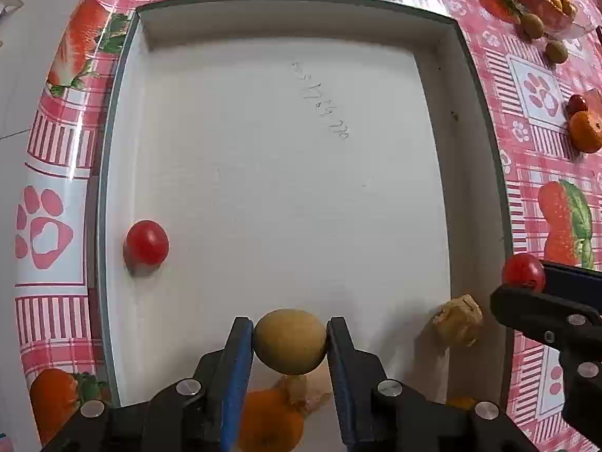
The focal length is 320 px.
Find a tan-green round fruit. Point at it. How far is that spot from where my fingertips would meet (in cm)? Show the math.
Where the fingertips would meet: pixel (289, 327), depth: about 13.1 cm
Tan-green round fruit: pixel (288, 340), depth: about 10.8 cm
Ahead = object depth - fingertip depth = 10.8 - 13.1 = -2.3 cm
Right of the fingertips: about -0.1 cm
Down from the fingertips: about -0.1 cm
Straight-line distance = sqrt(ahead^2 + right^2 + down^2) = sqrt((-2.3)^2 + (-0.1)^2 + (-0.1)^2) = 2.3 cm
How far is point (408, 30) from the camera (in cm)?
17.6
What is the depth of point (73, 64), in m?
0.15
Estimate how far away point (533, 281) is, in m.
0.11
